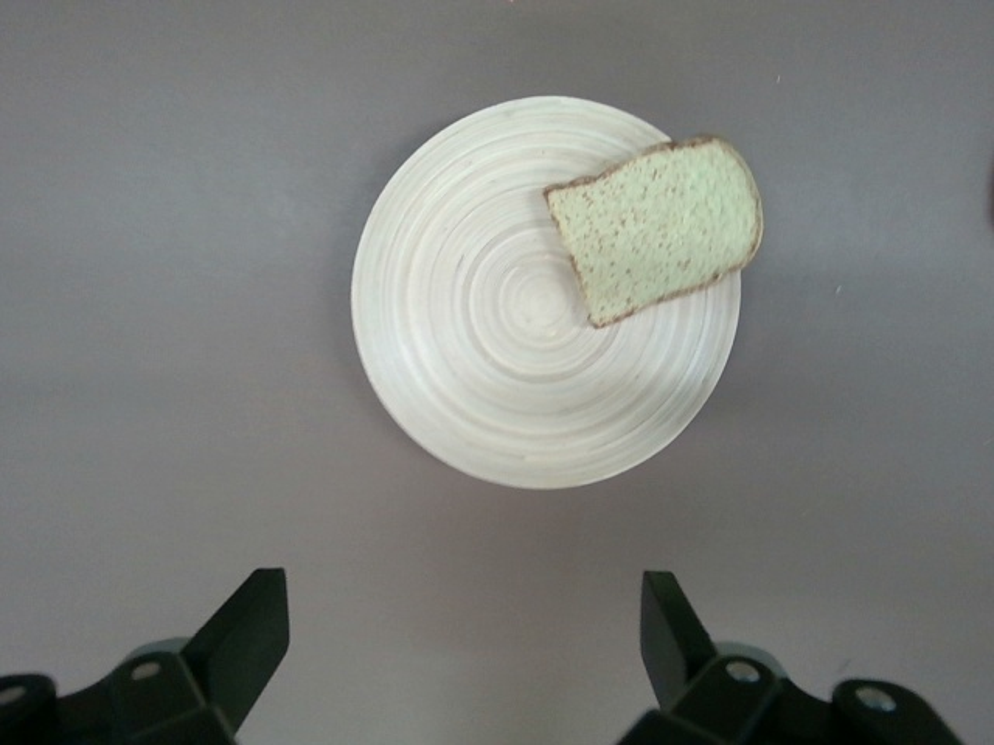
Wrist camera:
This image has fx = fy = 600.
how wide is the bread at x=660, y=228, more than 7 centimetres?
yes
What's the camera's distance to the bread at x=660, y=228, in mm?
446 millimetres
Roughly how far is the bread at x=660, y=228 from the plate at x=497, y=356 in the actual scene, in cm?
16.2 centimetres
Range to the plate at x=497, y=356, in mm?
502 millimetres
